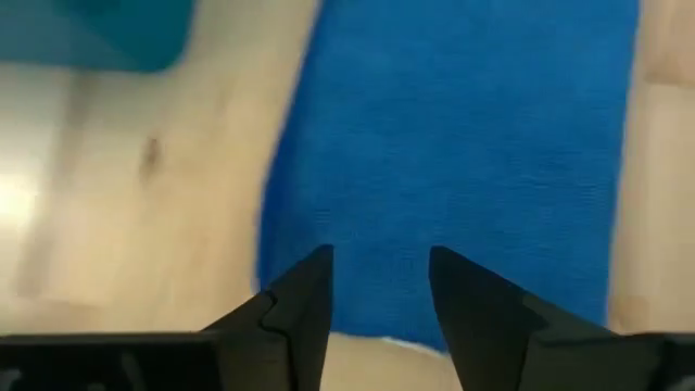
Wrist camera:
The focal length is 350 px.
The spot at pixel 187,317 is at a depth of 0.144 metres.
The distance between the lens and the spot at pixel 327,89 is 0.157 metres.
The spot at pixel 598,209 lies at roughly 0.143 metres from the camera.
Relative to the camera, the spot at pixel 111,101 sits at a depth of 0.161 metres.
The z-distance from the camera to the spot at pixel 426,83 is 0.155 metres.
